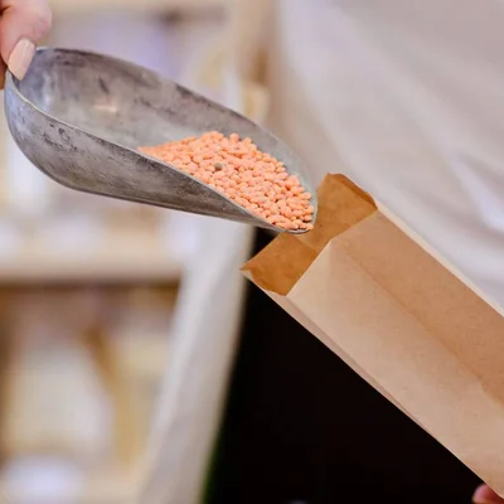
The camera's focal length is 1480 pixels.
the stainless steel scoop at [119, 121] z-depth: 770 mm
